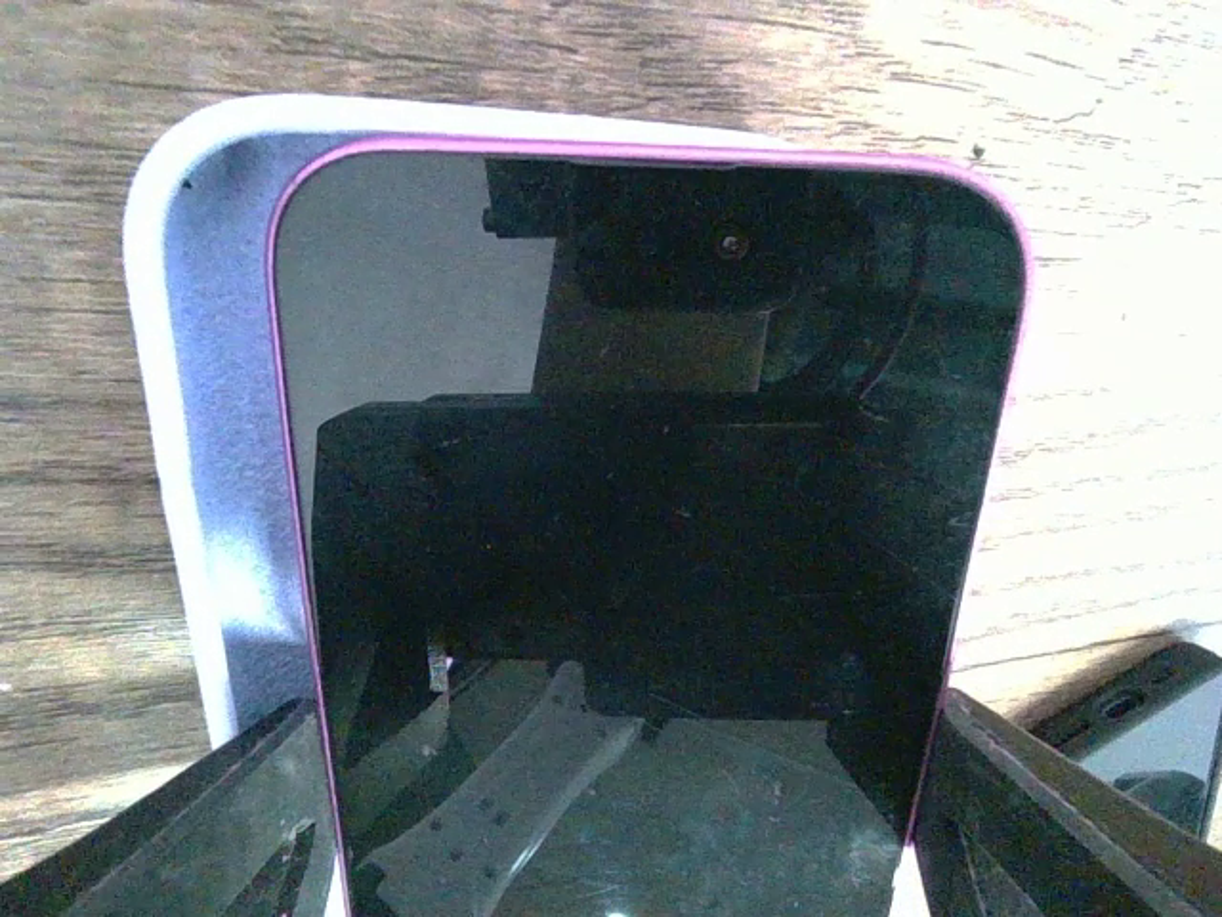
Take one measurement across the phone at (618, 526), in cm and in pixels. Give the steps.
True size ≈ 7.1 cm
Endpoints: (302, 526), (974, 526)
Size in the image = 974 - 302 = 672 px
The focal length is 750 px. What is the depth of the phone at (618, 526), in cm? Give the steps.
Distance = focal length * true size / size in the image = 750 * 7.1 / 672 = 7.9 cm
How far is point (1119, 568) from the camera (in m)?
0.163
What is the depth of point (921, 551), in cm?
8.1
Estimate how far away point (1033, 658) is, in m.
0.163
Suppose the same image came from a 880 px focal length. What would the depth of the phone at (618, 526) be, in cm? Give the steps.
Distance = focal length * true size / size in the image = 880 * 7.1 / 672 = 9.3 cm
